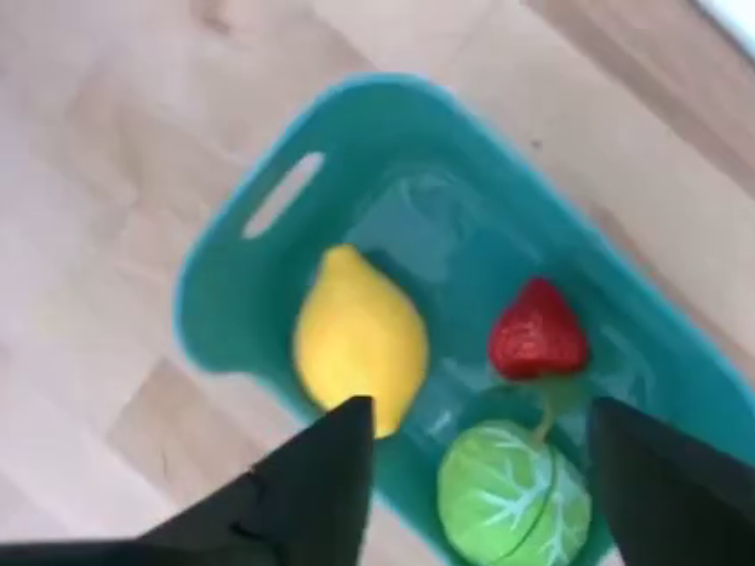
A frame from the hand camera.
How much further along its pointing direction must the tool tip go to reach the level of the lemon at pixel (361, 340)? A rough figure will do.
58 millimeters
In which direction and by how much should the end effector translate sideways to align with the lemon at pixel (361, 340)? A rough figure will do.
left: 31 millimeters
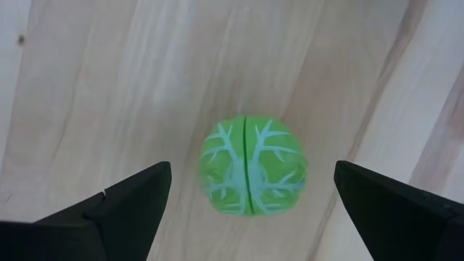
In which direction and by how much should the end effector translate sideways to align with the light green round produce at pixel (254, 168)? A rough figure will do.
left: 2 millimeters
